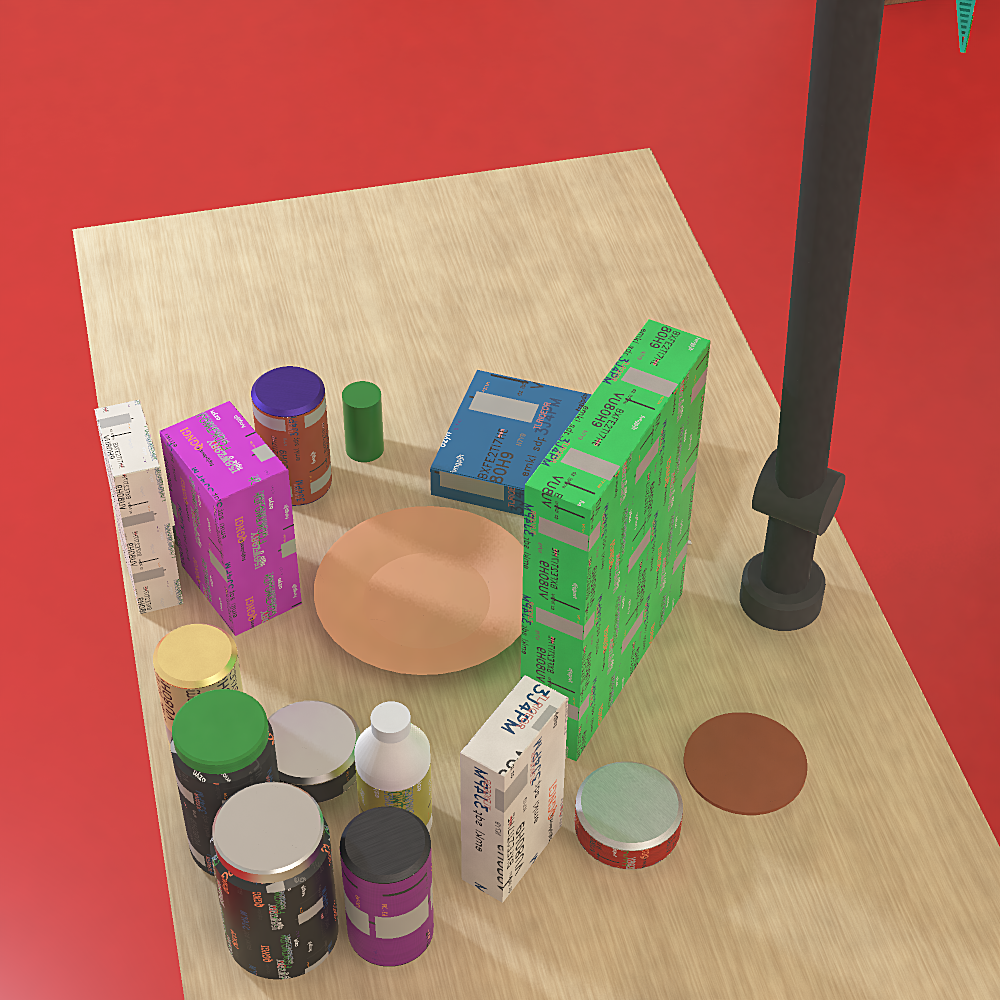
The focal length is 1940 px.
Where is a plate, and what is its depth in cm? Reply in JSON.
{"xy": [422, 590], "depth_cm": 172.3}
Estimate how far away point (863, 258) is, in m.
3.14
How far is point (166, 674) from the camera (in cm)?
150.5
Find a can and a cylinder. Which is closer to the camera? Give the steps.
Can: pixel (315, 747), depth: about 156.4 cm
Cylinder: pixel (363, 421), depth: about 180.2 cm
Compare the depths: 156.4 < 180.2
Closer: can
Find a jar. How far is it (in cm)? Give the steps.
Pixel: (218, 759)
Edge pixels: (178, 790), (277, 771)
Apparent size = sqrt((277 - 178)^2 + (790 - 771)^2) = 101 px
Actual size: about 7.5 cm
Distance = focal length * actual size / apparent size = 1940 * 7.5 / 101 = 144.1 cm
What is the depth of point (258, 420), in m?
1.73
